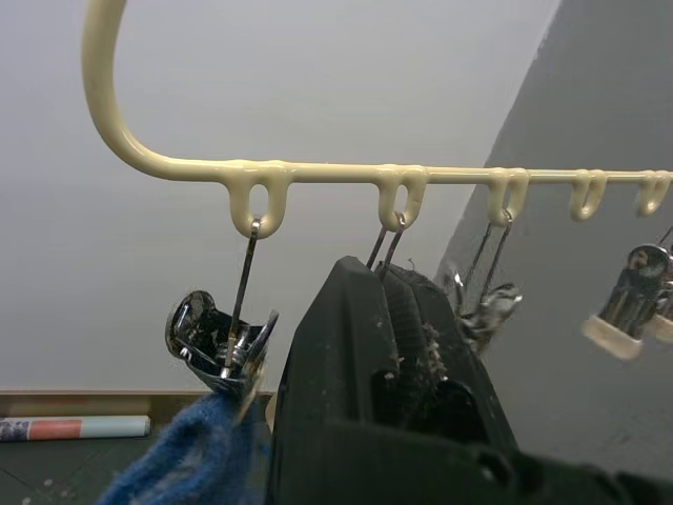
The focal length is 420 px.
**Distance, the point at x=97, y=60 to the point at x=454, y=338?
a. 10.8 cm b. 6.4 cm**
a

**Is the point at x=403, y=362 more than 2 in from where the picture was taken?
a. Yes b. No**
a

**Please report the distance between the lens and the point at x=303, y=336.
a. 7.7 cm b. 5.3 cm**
a

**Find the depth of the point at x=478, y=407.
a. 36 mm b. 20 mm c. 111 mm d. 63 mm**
d

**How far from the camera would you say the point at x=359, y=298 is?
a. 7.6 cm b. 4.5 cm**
a

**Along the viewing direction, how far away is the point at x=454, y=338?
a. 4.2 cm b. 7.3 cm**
b

